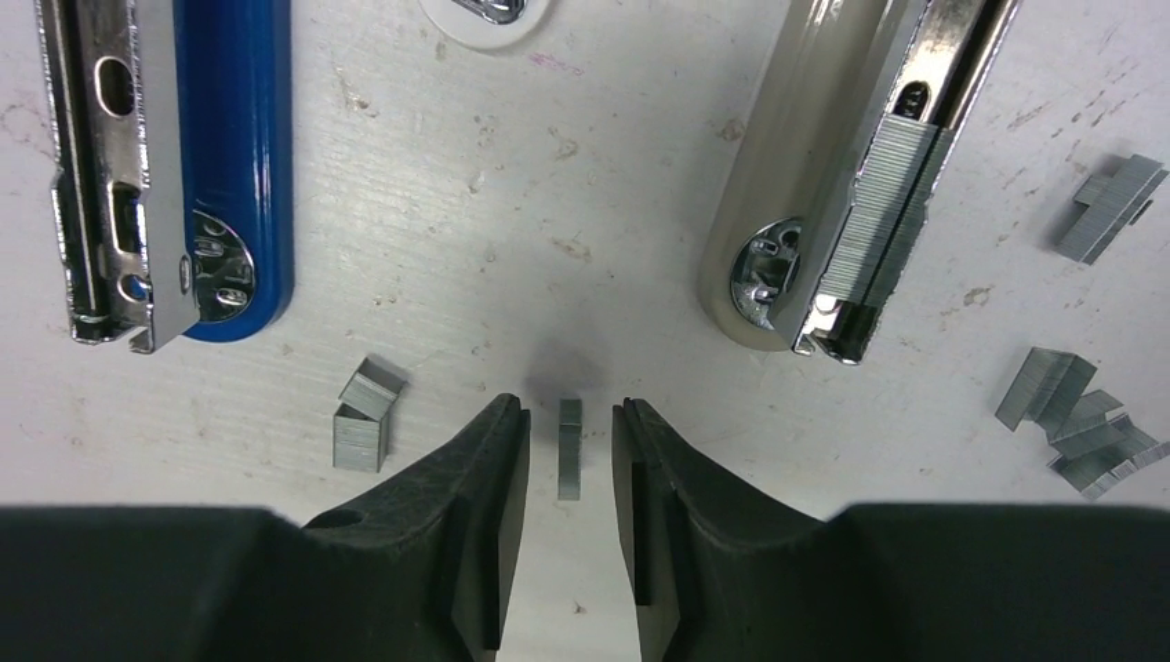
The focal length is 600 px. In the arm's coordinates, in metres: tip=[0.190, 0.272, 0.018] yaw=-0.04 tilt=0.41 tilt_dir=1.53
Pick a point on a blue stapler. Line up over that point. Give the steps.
Blue stapler: pixel (169, 69)
Spot straight below the gripper: (569, 378)
Error right in the image: about -0.070 m
Error up in the image: about 0.077 m
Image right, in the arm's axes = (cos(yaw), sin(yaw)) = (cos(-0.04), sin(-0.04)) = (0.999, -0.040)
Image up, in the arm's axes = (-sin(yaw), cos(yaw)) = (0.040, 0.999)
Move = error right * image right + error up * image up = -0.070 * (0.999, -0.040) + 0.077 * (0.040, 0.999) = (-0.067, 0.080) m
Target = tip + move = (0.190, 0.272) + (-0.067, 0.080) = (0.123, 0.352) m
Length of the move = sqrt((-0.067)^2 + 0.080^2) = 0.104 m
Lined up before moving (within 0.02 m)? 0.104 >= 0.02, so no
